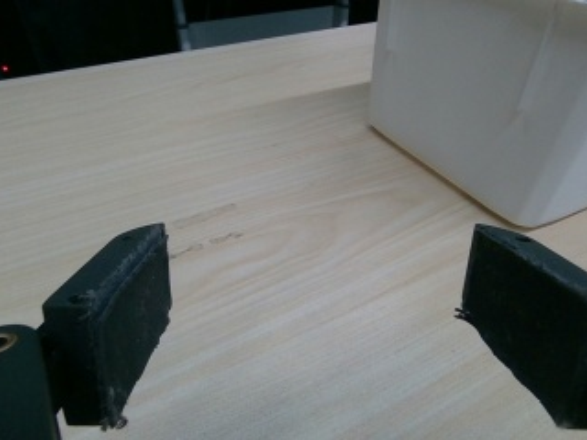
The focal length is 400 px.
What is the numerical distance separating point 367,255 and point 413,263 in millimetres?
25

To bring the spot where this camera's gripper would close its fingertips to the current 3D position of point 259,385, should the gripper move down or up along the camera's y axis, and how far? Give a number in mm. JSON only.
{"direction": "down", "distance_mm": 63}

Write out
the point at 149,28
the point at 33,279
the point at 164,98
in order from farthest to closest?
the point at 149,28 → the point at 164,98 → the point at 33,279

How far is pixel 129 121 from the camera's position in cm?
34.3

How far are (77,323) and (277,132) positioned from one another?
28.3 cm

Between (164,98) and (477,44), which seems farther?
(164,98)

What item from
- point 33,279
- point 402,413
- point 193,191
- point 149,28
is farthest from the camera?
point 149,28

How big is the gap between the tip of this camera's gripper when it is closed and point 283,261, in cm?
11.1

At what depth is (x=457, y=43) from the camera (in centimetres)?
23.8

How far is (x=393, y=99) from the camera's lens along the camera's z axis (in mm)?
300

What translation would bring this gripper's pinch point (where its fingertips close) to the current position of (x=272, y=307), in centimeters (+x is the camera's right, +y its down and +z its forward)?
(-1.7, 3.6, 8.5)

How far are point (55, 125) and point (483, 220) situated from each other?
34.6cm

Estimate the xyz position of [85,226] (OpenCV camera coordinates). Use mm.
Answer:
(-129, 4, 241)

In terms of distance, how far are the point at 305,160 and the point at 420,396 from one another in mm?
184

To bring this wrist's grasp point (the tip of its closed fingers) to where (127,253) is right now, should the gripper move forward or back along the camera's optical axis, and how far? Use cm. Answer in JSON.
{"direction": "back", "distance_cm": 3.3}

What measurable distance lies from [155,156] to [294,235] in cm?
13.6

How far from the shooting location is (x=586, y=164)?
8.91 inches

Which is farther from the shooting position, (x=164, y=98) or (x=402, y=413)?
(x=164, y=98)

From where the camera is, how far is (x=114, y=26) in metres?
1.297

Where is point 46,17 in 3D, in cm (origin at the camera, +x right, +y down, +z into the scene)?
(-71.5, -58.7, 112.4)

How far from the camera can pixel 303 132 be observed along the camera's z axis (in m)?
0.332

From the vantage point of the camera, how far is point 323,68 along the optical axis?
439mm

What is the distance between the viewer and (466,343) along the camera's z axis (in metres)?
0.186

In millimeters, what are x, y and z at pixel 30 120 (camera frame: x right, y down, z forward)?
(-234, -89, 345)

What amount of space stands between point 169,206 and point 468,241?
0.187 meters

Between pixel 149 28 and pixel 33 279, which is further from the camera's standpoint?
pixel 149 28

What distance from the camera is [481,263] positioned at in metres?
0.095
